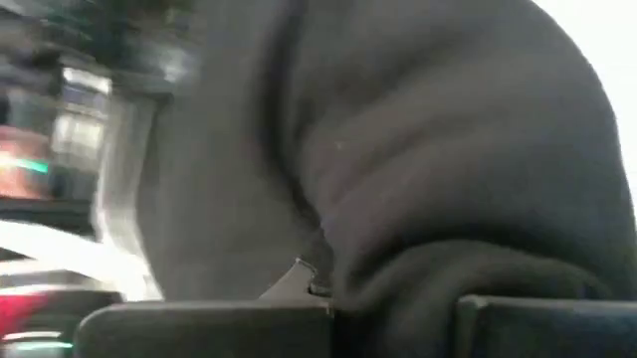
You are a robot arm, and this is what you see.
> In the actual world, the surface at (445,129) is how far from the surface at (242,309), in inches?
3.8 in
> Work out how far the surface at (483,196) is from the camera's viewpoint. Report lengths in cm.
9.3 cm
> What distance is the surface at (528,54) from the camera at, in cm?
10.8 cm
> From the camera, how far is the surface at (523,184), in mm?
94 mm
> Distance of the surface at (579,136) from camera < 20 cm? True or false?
True
